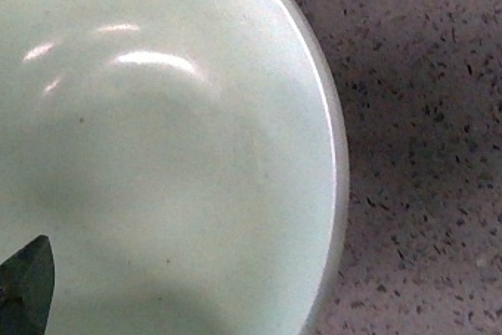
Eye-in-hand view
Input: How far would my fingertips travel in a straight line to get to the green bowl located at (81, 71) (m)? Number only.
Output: 0.10
